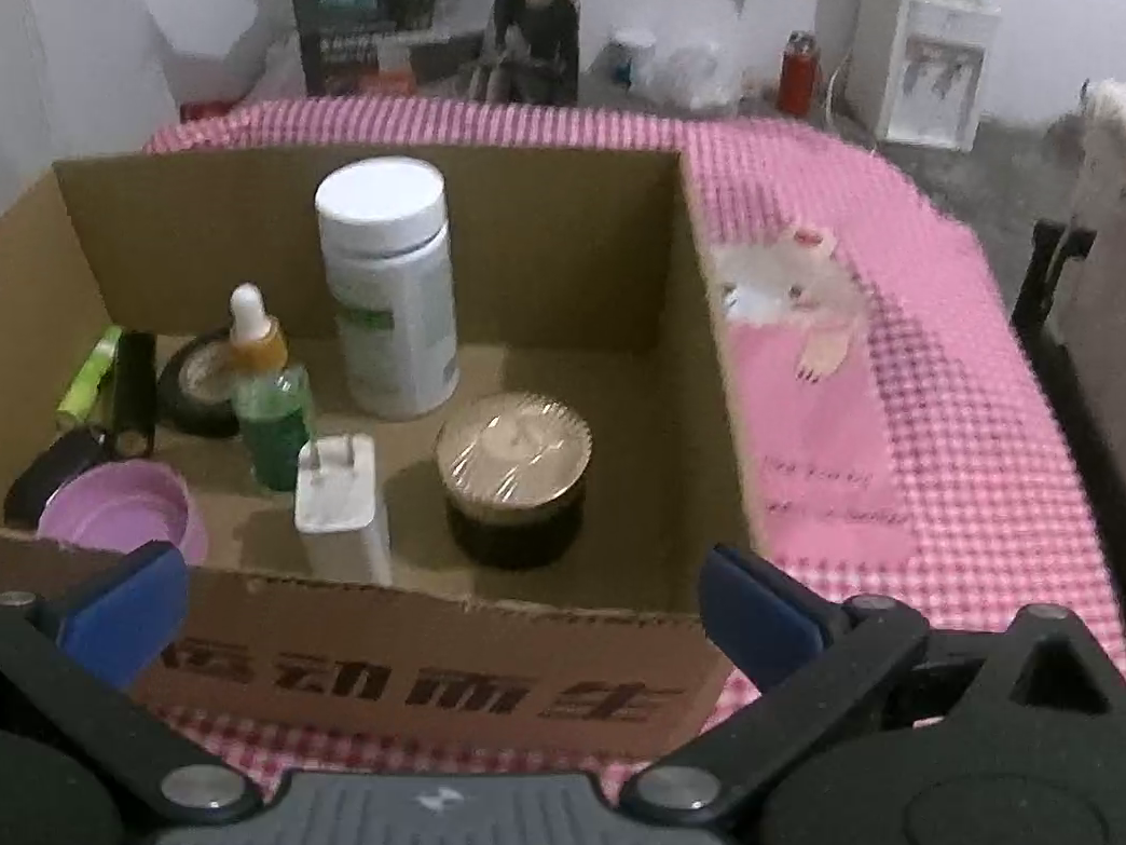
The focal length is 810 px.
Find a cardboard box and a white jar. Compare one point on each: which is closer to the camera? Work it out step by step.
Cardboard box: at (576, 259), depth ≈ 37.2 cm
White jar: at (384, 210), depth ≈ 31.3 cm
Depths: 31.3 < 37.2
Closer: white jar
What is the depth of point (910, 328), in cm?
38.5
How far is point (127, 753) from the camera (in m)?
0.060
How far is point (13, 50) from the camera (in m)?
1.285
